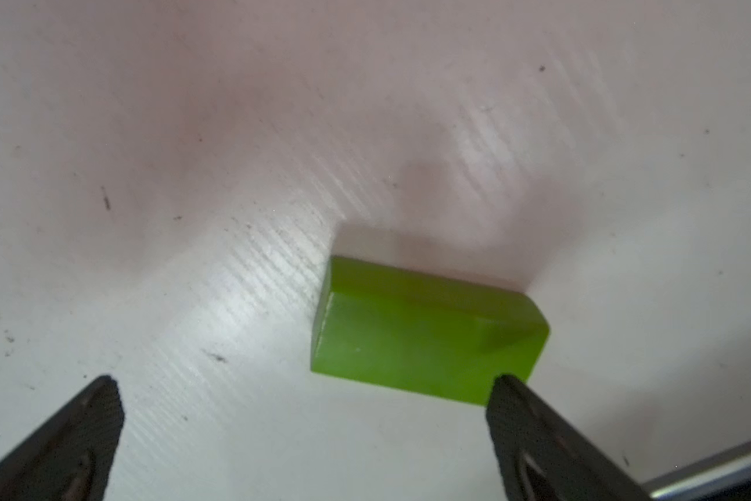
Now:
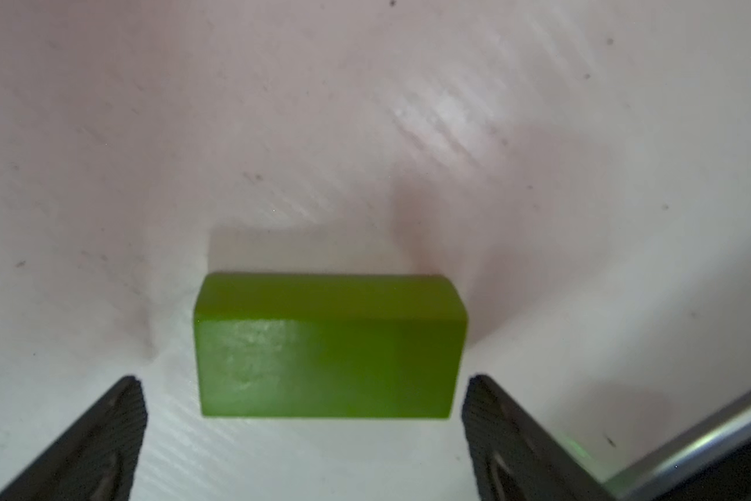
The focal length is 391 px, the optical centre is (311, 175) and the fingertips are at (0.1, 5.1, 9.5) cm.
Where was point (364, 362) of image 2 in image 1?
[453, 350]
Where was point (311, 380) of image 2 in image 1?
[406, 356]
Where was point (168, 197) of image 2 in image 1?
[317, 187]
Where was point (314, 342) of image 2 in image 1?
[416, 325]
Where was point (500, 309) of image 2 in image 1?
[566, 329]
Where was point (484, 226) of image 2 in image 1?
[568, 259]
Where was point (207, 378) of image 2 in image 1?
[322, 339]
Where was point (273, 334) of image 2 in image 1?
[381, 313]
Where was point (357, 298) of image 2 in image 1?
[456, 297]
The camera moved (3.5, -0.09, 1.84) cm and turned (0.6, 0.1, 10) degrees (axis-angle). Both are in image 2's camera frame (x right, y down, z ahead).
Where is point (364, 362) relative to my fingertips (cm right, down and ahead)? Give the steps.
Match in image 1: (453, 350)
Lens distortion: small
With the camera's turn undone = (453, 350) rotated by (-0.6, -0.1, -10) degrees = (482, 327)
Shift in x = 482 - 364 = 118 px
Pixels from centre = 482 - 311 = 171 px
Depth = (focal length × move right - pixels from centre × move ahead) / shift = (391 × 3.5 - 171 × 1.84) / 118 = (1368.5 - 314.64) / 118 = 1053.86 / 118 = 8.9 cm
Right of the camera ≈ 1.2 cm
Down from the camera ≈ 4.0 cm
From the fingertips = (right, down, depth) - fingertips = (1.2, 4.0, 8.9) - (0.1, 5.1, 9.5) = (1.1, -1.1, -0.6) cm
Would closing now pinch that exact spot? maybe
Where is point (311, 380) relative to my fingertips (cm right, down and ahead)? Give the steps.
Match in image 1: (406, 356)
Lens distortion: small
With the camera's turn undone = (406, 356) rotated by (-0.6, -0.1, -10) degrees = (436, 342)
Shift in x = 436 - 311 = 125 px
Pixels from centre = 436 - 311 = 125 px
Depth = (focal length × move right - pixels from centre × move ahead) / shift = (391 × 3.5 - 125 × 1.84) / 125 = (1368.5 - 230) / 125 = 1138.5 / 125 = 9.1 cm
Right of the camera ≈ 0.0 cm
Down from the camera ≈ 4.5 cm
From the fingertips = (right, down, depth) - fingertips = (0.0, 4.5, 9.1) - (0.1, 5.1, 9.5) = (-0.1, -0.6, -0.4) cm
Would closing now pinch that exact spot? yes
